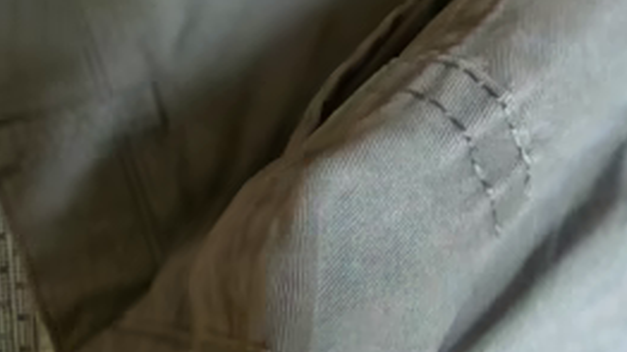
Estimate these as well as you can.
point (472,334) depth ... 8.6 in.
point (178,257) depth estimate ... 8.0 in.
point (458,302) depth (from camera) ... 8.4 in.
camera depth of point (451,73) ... 7.0 in.
